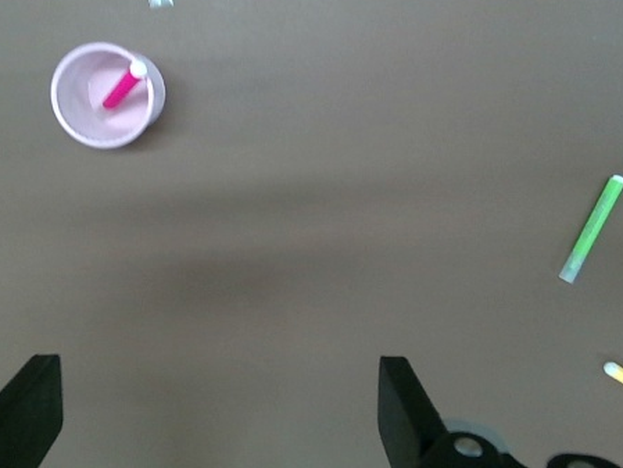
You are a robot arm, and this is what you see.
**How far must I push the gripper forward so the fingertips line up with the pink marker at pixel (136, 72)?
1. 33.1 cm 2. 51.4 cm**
1

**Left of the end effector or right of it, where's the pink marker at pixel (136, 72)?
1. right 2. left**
2

